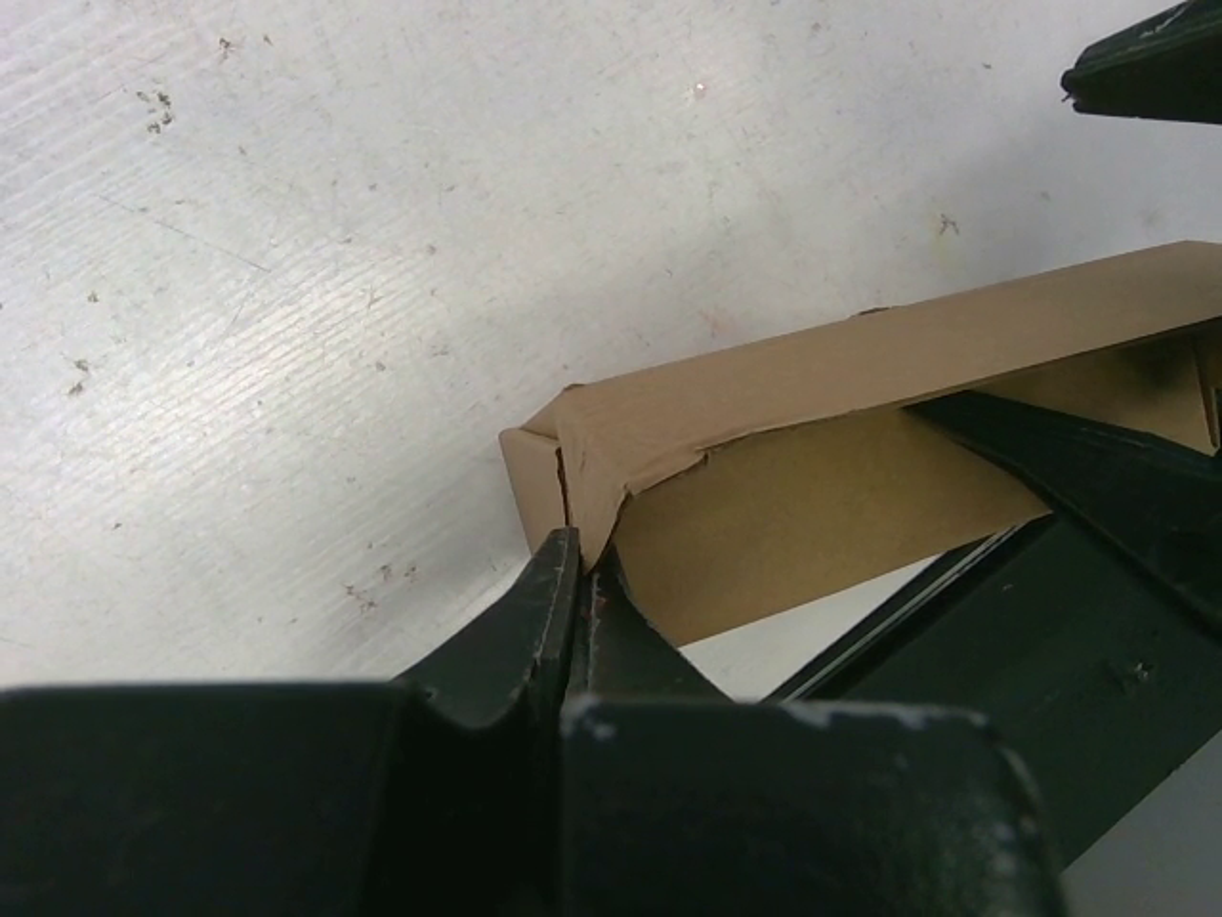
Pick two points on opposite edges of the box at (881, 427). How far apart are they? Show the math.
Actual size ≈ 6.2 cm
Endpoints: (854, 317), (914, 560)
Size in pixels = √((914 - 854)² + (560 - 317)²) = 250 px
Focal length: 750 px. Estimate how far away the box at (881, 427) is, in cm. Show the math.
Depth = focal length × actual size / size in pixels = 750 × 6.2 / 250 = 18.6 cm
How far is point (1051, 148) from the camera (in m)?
0.287
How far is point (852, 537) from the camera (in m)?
0.183
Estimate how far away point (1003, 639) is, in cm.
29.9
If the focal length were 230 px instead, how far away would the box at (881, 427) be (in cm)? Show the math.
Depth = focal length × actual size / size in pixels = 230 × 6.2 / 250 = 5.7 cm
